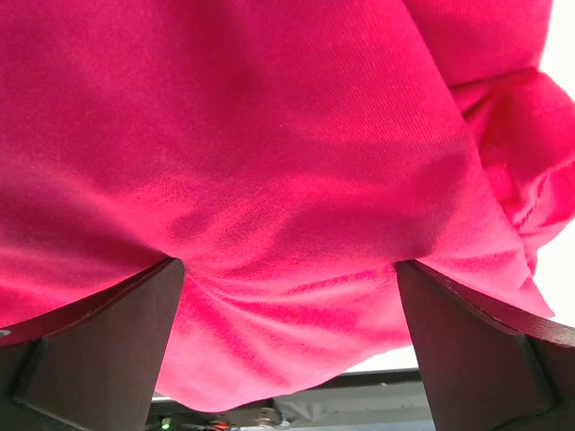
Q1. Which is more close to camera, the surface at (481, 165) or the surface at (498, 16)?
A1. the surface at (498, 16)

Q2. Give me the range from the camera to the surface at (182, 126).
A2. 4.1 inches

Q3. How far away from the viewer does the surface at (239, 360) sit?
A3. 7.1 inches

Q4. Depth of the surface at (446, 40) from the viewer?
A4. 3.7 inches

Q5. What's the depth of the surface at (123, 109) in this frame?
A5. 4.0 inches

